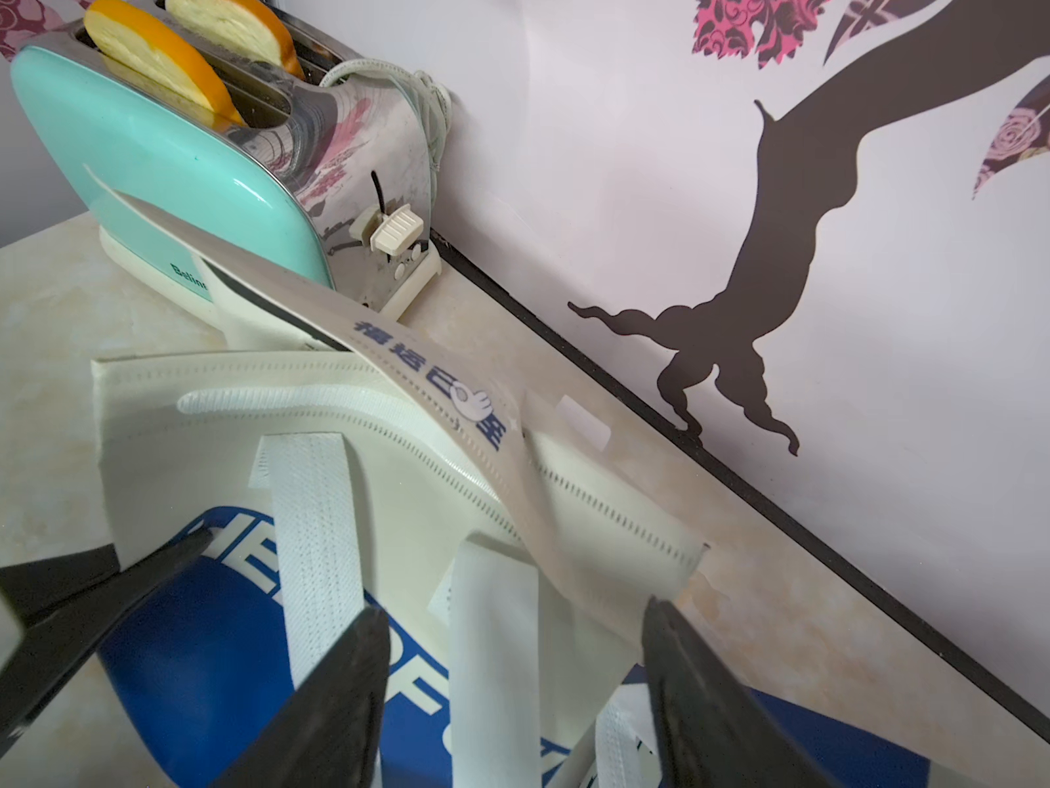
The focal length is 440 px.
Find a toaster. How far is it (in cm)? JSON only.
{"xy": [310, 184], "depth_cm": 28.4}
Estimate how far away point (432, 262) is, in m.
0.46
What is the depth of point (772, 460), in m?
0.43
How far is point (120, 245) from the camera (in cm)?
39.0
